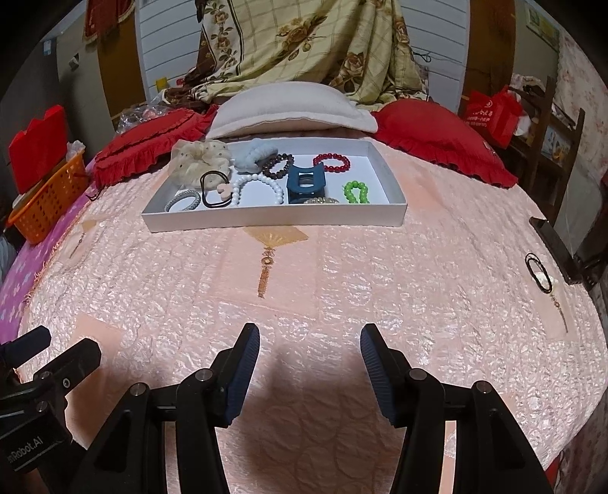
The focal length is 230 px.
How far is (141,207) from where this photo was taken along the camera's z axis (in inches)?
12.30

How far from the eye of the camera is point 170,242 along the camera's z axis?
0.26m

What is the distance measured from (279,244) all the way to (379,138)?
36.6 centimetres

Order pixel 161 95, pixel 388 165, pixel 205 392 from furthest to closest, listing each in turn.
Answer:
1. pixel 161 95
2. pixel 388 165
3. pixel 205 392

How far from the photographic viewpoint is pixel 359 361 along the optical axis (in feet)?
0.55

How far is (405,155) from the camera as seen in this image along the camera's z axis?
1.345 feet

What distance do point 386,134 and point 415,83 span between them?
0.71 m

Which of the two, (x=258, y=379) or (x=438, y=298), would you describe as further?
(x=438, y=298)

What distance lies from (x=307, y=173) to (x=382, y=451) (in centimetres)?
31.7

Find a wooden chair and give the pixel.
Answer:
[554,148]

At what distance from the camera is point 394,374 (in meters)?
0.08

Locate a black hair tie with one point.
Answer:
(538,273)

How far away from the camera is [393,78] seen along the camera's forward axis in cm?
73.9

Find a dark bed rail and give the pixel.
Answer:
(559, 247)

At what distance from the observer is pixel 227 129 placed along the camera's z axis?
0.43 metres

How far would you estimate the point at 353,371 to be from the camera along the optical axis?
0.16 meters

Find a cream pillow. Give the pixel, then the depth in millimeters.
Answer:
[288,108], 411 millimeters

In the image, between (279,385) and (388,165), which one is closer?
(279,385)

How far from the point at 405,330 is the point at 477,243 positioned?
0.18 metres

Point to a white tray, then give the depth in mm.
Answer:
(274, 220), 261 mm

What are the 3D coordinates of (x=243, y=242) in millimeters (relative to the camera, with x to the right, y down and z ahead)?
(-70, -30, 252)

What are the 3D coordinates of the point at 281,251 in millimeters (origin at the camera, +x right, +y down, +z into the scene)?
(-26, -19, 242)
